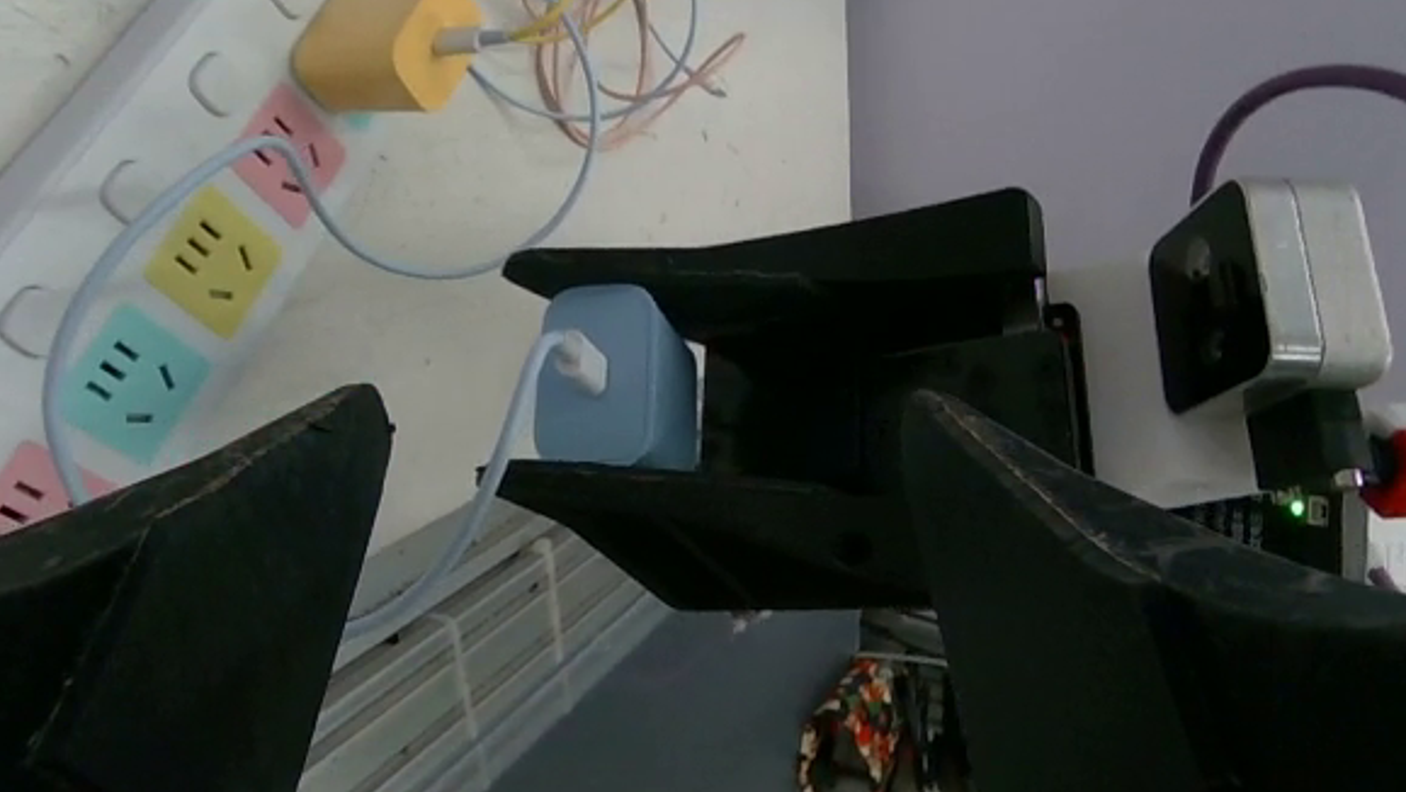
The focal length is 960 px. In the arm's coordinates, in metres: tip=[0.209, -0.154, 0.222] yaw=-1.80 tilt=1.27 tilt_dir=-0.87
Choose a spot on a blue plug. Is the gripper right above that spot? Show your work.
Blue plug: at (642, 421)
Spot straight below the gripper: (20, 365)
Gap right in the picture ≈ 0.051 m
Gap up in the picture ≈ -0.010 m
Picture right, in the arm's axes = (cos(yaw), sin(yaw)) = (cos(-1.80), sin(-1.80)) = (-0.227, -0.974)
Picture up, in the arm's axes = (-sin(yaw), cos(yaw)) = (0.974, -0.227)
Move = gap right · picture right + gap up · picture up = 0.051 · (-0.227, -0.974) + (-0.010) · (0.974, -0.227) = (-0.021, -0.047) m
Target = tip + move = (0.209, -0.154) + (-0.021, -0.047) = (0.188, -0.201) m
Distance to move = √((-0.021)² + (-0.047)²) = 0.051 m
Lined up (within 0.02 m)? 0.051 ≥ 0.02, so no
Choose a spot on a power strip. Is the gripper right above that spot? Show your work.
Power strip: at (195, 81)
Spot straight below the gripper: (20, 365)
Gap right in the picture ≈ 0.044 m
Gap up in the picture ≈ 0.078 m
Picture right, in the arm's axes = (cos(yaw), sin(yaw)) = (cos(-1.80), sin(-1.80)) = (-0.227, -0.974)
Picture up, in the arm's axes = (-sin(yaw), cos(yaw)) = (0.974, -0.227)
Move = gap right · picture right + gap up · picture up = 0.044 · (-0.227, -0.974) + 0.078 · (0.974, -0.227) = (0.066, -0.061) m
Target = tip + move = (0.209, -0.154) + (0.066, -0.061) = (0.275, -0.215) m
Distance to move = √(0.066² + (-0.061)²) = 0.090 m
Lined up (within 0.02 m)? 0.090 ≥ 0.02, so no
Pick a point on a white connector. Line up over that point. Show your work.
White connector: at (579, 360)
Spot straight below the gripper: (20, 365)
Gap right in the picture ≈ 0.043 m
Gap up in the picture ≈ 0.003 m
Picture right, in the arm's axes = (cos(yaw), sin(yaw)) = (cos(-1.80), sin(-1.80)) = (-0.227, -0.974)
Picture up, in the arm's axes = (-sin(yaw), cos(yaw)) = (0.974, -0.227)
Move = gap right · picture right + gap up · picture up = 0.043 · (-0.227, -0.974) + 0.003 · (0.974, -0.227) = (-0.007, -0.043) m
Target = tip + move = (0.209, -0.154) + (-0.007, -0.043) = (0.202, -0.197) m
Distance to move = √((-0.007)² + (-0.043)²) = 0.044 m
Lined up before the move (within 0.02 m)? 0.044 ≥ 0.02, so no
